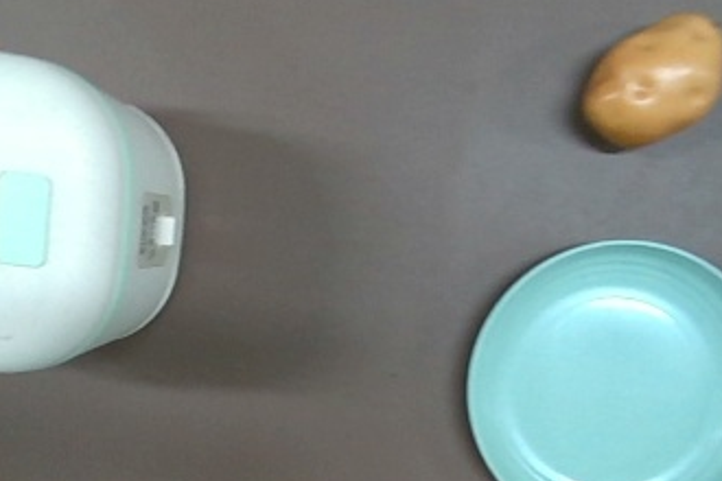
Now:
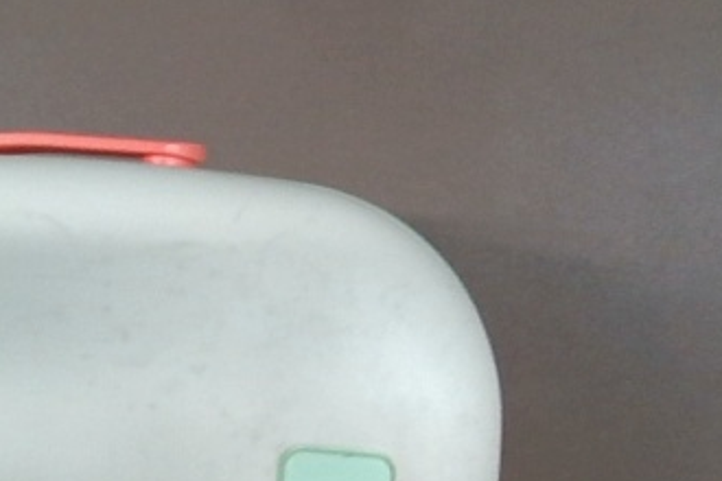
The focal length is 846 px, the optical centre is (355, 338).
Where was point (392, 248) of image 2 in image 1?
[60, 83]
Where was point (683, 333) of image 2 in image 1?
[344, 184]
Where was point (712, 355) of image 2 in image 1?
[363, 198]
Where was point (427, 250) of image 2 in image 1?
[85, 88]
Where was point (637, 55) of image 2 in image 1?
[313, 7]
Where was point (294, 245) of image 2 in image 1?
[10, 80]
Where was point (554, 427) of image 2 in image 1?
[264, 244]
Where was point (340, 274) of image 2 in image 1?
[30, 93]
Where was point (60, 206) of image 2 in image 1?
out of view
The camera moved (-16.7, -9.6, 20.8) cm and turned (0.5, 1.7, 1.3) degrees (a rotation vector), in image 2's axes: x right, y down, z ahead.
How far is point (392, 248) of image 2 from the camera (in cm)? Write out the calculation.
In image 1: (60, 83)
Lens distortion: small
With the camera's turn undone = (60, 83) rotated by (-0.5, -1.7, -1.3) degrees = (27, 95)
Shift in x = 27 − 392 = -365 px
Pixels from centre = 27 − 355 = -328 px
Depth = (focal length × move right − pixels from centre × move ahead) / shift = (846 × (-16.7) − (-328) × 20.8) / (-365) = (-14128.2 − (-6822.4)) / (-365) = -7305.8 / (-365) = 20.0 cm
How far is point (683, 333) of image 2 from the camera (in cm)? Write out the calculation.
In image 1: (344, 184)
Lens distortion: small
With the camera's turn undone = (344, 184) rotated by (-0.5, -1.7, -1.3) degrees = (316, 192)
Shift in x = 316 − 683 = -367 px
Pixels from centre = 316 − 355 = -39 px
Depth = (focal length × move right − pixels from centre × move ahead) / shift = (846 × (-16.7) − (-39) × 20.8) / (-367) = (-14128.2 − (-811.2)) / (-367) = -13317 / (-367) = 36.3 cm
